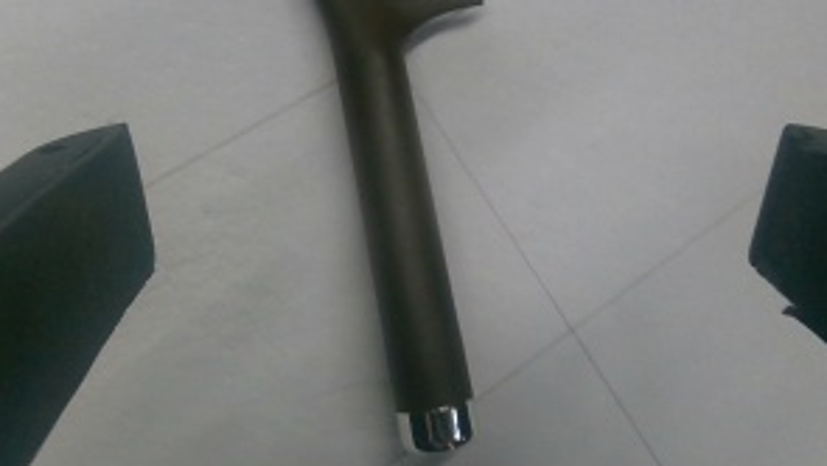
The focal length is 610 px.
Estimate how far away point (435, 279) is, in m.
0.153
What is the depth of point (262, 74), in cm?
16.8
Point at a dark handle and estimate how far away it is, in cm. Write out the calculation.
Position in the image: (421, 335)
Opposite edges: (367, 46), (434, 405)
Apparent size = √((434 - 367)² + (405 - 46)²) = 365 px
True size ≈ 9.5 cm
Distance = focal length · true size / apparent size = 610 · 9.5 / 365 = 15.9 cm
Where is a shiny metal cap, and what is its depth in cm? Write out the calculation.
Position in the image: (435, 430)
Opposite edges: (403, 436), (472, 424)
Apparent size = √((472 - 403)² + (436 - 424)²) = 70 px
True size ≈ 1.7 cm
Distance = focal length · true size / apparent size = 610 · 1.7 / 70 = 14.8 cm
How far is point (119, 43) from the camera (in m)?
0.164
